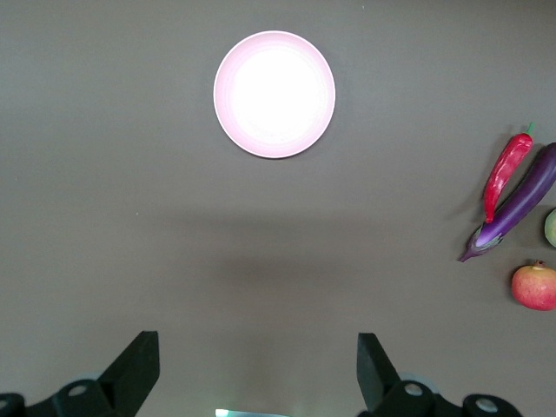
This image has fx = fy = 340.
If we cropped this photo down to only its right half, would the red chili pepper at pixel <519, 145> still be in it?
yes
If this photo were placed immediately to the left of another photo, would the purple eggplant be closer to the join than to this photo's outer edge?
yes
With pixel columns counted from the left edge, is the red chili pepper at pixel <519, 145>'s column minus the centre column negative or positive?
positive
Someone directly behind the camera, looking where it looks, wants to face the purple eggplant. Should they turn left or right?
right
